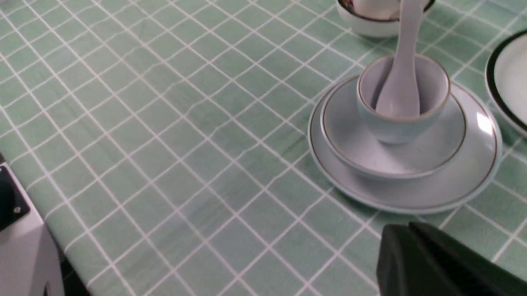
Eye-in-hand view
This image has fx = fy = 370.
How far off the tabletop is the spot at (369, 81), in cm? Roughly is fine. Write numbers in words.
eight centimetres
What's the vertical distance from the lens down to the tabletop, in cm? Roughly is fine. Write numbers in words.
thirty-four centimetres
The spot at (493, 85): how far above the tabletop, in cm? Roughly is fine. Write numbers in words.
two centimetres
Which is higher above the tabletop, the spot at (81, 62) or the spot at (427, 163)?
the spot at (427, 163)
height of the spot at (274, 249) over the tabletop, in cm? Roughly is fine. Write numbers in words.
zero centimetres
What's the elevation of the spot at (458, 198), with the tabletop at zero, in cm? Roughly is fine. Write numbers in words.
two centimetres
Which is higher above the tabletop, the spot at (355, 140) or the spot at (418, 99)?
the spot at (418, 99)
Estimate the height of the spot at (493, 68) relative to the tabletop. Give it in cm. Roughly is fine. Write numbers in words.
two centimetres
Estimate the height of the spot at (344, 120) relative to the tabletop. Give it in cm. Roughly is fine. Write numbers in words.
three centimetres
